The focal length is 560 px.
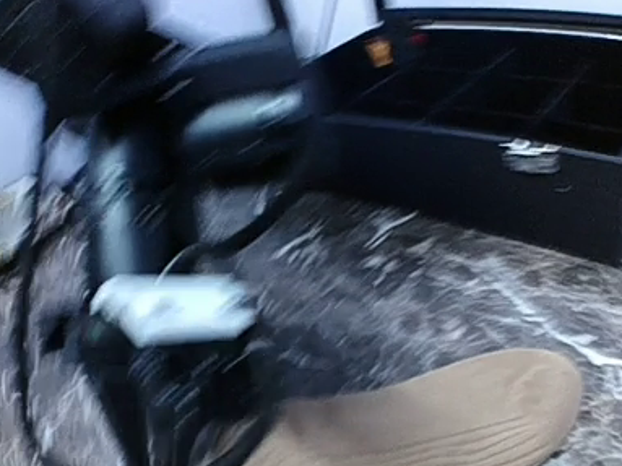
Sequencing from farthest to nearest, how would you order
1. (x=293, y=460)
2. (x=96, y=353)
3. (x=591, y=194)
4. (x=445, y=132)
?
1. (x=445, y=132)
2. (x=591, y=194)
3. (x=293, y=460)
4. (x=96, y=353)

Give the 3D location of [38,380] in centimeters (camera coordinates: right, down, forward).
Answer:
(-19.8, 10.5, 36.0)

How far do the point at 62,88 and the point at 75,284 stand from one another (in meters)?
0.28

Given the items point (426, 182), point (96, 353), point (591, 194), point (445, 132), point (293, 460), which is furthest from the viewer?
point (426, 182)

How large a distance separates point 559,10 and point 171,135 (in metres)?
0.44

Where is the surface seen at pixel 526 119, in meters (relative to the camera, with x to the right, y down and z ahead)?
(0.166, -0.089, 0.402)

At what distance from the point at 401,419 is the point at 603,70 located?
0.39 meters

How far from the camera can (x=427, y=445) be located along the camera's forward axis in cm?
25.3

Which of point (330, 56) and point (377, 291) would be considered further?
point (330, 56)

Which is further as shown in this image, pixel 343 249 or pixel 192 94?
pixel 343 249

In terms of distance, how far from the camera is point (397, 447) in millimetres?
256

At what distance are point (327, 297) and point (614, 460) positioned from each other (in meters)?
0.21

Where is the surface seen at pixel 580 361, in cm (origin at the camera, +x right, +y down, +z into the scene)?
(14.6, 6.6, 27.1)

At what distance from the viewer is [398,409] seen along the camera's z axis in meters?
0.28

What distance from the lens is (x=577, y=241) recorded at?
1.088 ft

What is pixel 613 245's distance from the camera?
0.31 m

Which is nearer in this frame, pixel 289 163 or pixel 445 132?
pixel 289 163

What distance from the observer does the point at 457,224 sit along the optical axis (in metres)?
0.40

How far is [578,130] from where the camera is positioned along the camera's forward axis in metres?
0.37

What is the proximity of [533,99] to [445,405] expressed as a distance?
1.013 feet

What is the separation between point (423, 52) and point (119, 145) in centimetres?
41.9

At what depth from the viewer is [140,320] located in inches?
6.70

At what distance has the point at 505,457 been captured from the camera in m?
0.24
